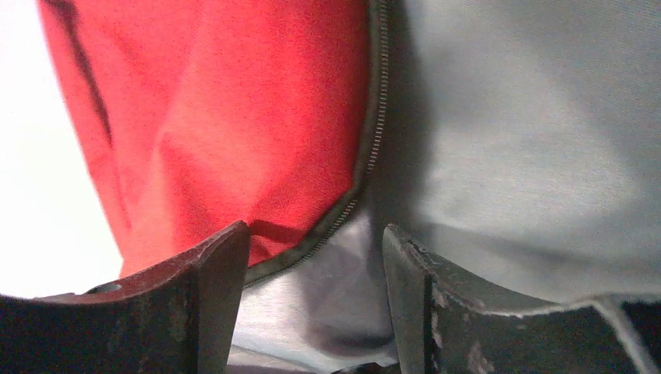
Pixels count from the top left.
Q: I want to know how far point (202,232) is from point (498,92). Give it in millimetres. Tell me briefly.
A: From point (202,232) to point (498,92) it is 132mm.
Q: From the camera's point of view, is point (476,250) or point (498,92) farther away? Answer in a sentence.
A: Of point (498,92) and point (476,250), the camera is farther from point (476,250).
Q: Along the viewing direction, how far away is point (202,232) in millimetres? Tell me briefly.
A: Point (202,232) sits 140mm from the camera.
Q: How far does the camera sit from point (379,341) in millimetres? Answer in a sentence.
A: The distance from the camera to point (379,341) comes out to 160mm.
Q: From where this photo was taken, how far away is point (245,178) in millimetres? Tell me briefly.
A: The depth of point (245,178) is 129mm.
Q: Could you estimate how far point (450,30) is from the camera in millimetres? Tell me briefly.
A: The image puts point (450,30) at a depth of 133mm.
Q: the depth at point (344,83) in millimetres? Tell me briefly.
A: Looking through the camera, point (344,83) is about 123mm away.
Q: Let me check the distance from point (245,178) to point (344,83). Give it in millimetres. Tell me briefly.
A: Point (245,178) and point (344,83) sit about 51mm from each other.
